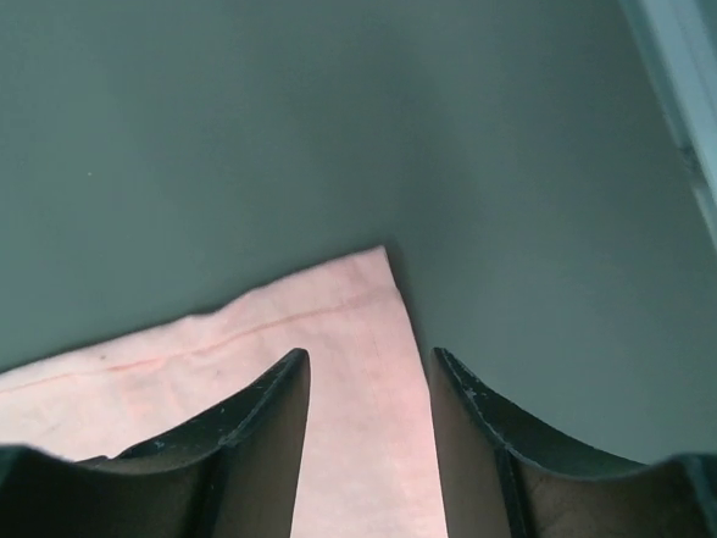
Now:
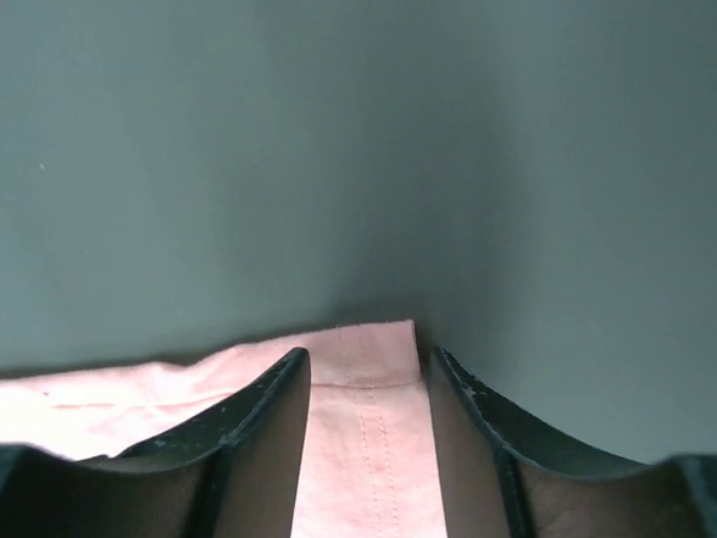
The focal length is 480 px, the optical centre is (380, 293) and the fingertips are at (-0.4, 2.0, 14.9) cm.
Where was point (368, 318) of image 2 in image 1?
[348, 249]
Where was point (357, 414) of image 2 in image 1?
[352, 331]
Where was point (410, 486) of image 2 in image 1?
[402, 387]
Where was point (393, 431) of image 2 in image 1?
[382, 340]
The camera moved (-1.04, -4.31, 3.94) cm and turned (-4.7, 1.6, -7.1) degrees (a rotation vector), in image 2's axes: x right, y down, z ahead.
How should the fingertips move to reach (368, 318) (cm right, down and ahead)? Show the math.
In image 1: (348, 249)
Lens distortion: small
Without the rotation = (348, 249) rotated by (4.7, -1.6, 7.1) degrees = (342, 204)
Disparity in y = 204 - 318 = -114 px
Pixels from centre = 204 - 293 = -89 px
Depth = (focal length * move down - pixels from centre * move ahead) / disparity = (480 * (-4.31) - (-89) * 3.94) / (-114) = (-2068.8 - (-350.66)) / (-114) = -1718.14 / (-114) = 15.1 cm
Right of the camera = (x - centre x) * depth / focal length = (368 - 380) * 15.1 / 480 = -0.4 cm
Down from the camera = (y - centre y) * depth / focal length = (318 - 293) * 15.1 / 480 = 0.8 cm
Offset = (right, down, depth) - fingertips = (-0.4, 0.8, 15.1) - (-0.4, 2.0, 14.9) = (0.0, -1.2, 0.2) cm
Between the fingers? maybe
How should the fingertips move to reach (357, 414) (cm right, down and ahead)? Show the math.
In image 1: (352, 331)
Lens distortion: small
Without the rotation = (352, 331) rotated by (4.7, -1.6, 7.1) degrees = (337, 287)
Disparity in y = 287 - 414 = -127 px
Pixels from centre = 287 - 293 = -6 px
Depth = (focal length * move down - pixels from centre * move ahead) / disparity = (480 * (-4.31) - (-6) * 3.94) / (-127) = (-2068.8 - (-23.64)) / (-127) = -2045.16 / (-127) = 16.1 cm
Right of the camera = (x - centre x) * depth / focal length = (357 - 380) * 16.1 / 480 = -0.8 cm
Down from the camera = (y - centre y) * depth / focal length = (414 - 293) * 16.1 / 480 = 4.1 cm
Offset = (right, down, depth) - fingertips = (-0.8, 4.1, 16.1) - (-0.4, 2.0, 14.9) = (-0.4, 2.1, 1.2) cm
Between the fingers? no
